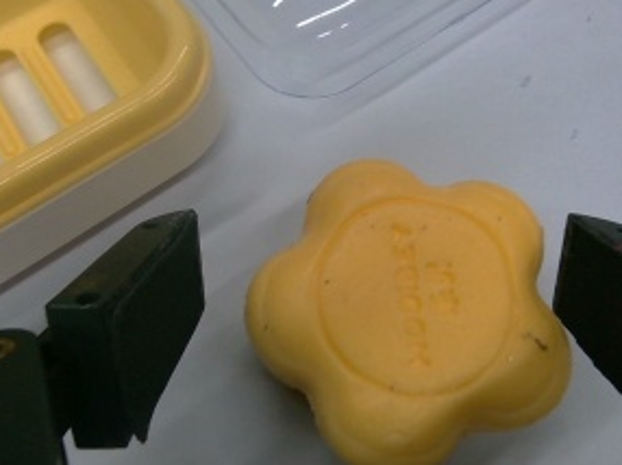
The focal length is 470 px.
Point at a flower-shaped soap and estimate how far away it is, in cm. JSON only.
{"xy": [405, 324], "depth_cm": 8.6}
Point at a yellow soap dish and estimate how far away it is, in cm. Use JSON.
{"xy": [46, 107], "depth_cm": 13.7}
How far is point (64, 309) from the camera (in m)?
0.062
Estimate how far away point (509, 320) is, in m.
0.086
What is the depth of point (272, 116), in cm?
14.2
